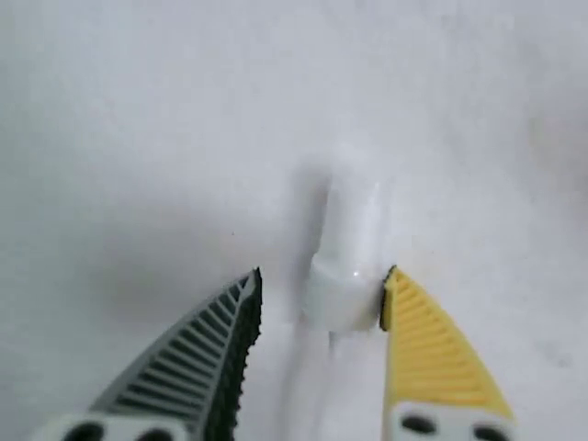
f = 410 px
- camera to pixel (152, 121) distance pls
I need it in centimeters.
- Close to 12.5cm.
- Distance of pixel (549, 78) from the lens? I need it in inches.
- It's roughly 4.6in from the lens.
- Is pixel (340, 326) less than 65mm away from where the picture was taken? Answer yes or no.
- no
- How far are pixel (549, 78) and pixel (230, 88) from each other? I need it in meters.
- My estimate is 0.090m.
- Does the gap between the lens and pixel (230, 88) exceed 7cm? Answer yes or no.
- yes
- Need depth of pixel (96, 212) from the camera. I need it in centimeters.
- About 13.3cm from the camera.
